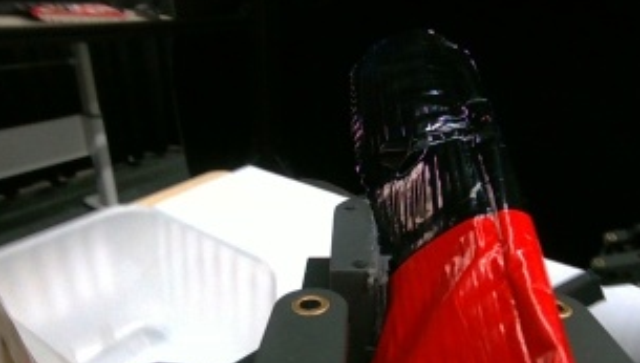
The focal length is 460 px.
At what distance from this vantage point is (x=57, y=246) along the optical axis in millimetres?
272

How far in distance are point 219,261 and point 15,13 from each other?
1217 millimetres

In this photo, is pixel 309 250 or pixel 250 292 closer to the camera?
pixel 250 292

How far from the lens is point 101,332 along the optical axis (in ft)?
1.014

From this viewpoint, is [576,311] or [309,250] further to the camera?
[309,250]

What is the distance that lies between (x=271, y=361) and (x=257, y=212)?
0.437 m

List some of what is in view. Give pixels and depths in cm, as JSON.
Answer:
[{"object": "tray", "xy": [129, 278], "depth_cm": 31.2}, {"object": "packet", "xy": [464, 340], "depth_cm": 6.2}]

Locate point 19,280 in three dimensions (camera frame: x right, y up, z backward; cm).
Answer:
(-16.2, -5.4, -25.9)

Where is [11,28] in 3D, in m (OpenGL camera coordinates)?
(-0.622, 0.309, -1.000)

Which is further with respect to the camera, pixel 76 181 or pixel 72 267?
pixel 76 181

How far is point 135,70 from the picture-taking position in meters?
2.114

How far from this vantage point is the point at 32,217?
5.852 feet

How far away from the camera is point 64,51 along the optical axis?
1716 millimetres

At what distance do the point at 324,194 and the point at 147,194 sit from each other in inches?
63.18

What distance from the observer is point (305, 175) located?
1691 mm

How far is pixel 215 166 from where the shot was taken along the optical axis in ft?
5.259

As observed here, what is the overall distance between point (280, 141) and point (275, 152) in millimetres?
43

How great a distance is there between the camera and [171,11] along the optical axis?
1.395m
